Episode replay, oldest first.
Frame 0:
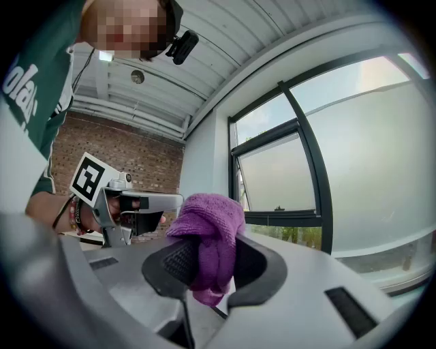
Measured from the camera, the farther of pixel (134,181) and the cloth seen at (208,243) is pixel (134,181).
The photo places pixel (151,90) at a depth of 4 feet.
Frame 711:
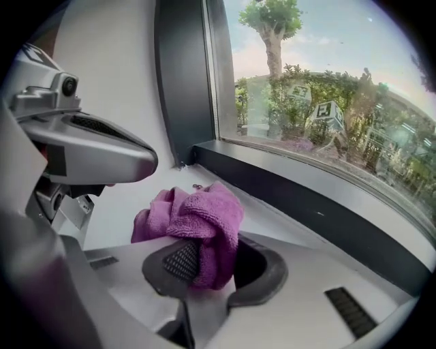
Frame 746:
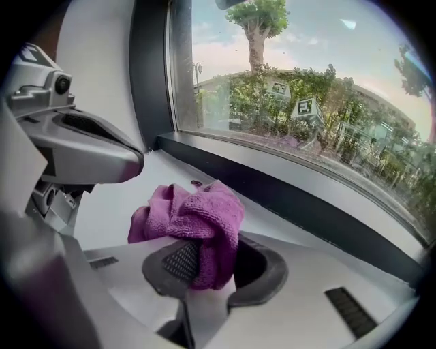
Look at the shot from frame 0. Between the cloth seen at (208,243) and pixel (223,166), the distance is 4 feet.
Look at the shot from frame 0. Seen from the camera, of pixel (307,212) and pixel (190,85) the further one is pixel (190,85).
